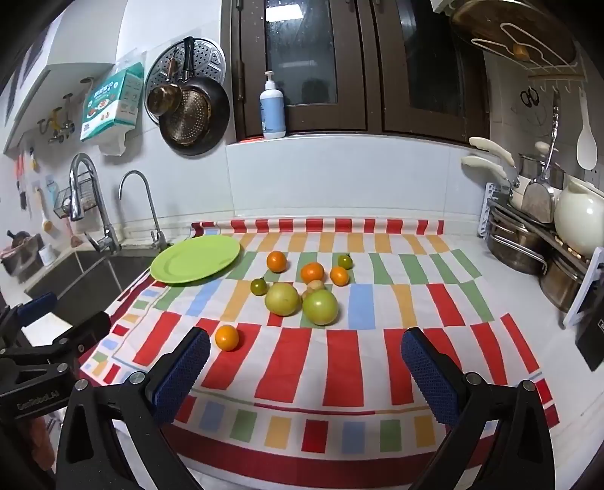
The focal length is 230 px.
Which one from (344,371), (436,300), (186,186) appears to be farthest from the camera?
(186,186)

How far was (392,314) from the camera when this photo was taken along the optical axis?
32.9 centimetres

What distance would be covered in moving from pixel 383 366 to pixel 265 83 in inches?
27.33

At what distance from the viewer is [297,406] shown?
0.699 ft

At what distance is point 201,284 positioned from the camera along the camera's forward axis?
0.42 meters

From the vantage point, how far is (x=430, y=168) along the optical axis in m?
0.51

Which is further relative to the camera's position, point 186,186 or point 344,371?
point 186,186

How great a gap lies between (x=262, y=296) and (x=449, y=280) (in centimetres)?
34.9

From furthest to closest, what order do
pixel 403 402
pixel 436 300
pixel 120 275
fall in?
pixel 120 275 > pixel 436 300 > pixel 403 402

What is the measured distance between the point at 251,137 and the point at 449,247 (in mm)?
599

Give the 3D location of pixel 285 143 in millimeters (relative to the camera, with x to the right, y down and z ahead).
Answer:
(-49, -286, 524)

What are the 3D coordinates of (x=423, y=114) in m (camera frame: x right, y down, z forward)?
(0.324, -0.397, 0.488)

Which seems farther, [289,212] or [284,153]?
[289,212]

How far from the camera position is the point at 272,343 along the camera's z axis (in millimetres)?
296

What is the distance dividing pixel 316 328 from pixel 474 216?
57.7 centimetres

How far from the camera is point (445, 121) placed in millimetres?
484

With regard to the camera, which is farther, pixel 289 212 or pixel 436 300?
pixel 289 212

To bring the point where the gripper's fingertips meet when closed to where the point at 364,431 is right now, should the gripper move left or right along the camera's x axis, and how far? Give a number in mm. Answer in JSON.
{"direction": "right", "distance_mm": 57}

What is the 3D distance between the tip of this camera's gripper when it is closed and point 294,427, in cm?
14.8

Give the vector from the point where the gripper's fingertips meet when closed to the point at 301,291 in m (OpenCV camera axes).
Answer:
(-0.007, 0.019, 0.262)

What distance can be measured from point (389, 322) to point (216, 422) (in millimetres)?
263

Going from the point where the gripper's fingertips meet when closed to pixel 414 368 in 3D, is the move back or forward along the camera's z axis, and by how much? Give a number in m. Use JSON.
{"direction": "back", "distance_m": 0.042}

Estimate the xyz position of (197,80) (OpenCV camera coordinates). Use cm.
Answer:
(-27.6, -45.8, 41.5)

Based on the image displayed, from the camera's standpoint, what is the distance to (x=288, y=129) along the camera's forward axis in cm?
56.5

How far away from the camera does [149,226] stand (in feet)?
2.22

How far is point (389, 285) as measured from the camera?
1.290 feet

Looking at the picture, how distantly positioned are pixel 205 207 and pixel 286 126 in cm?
33.2
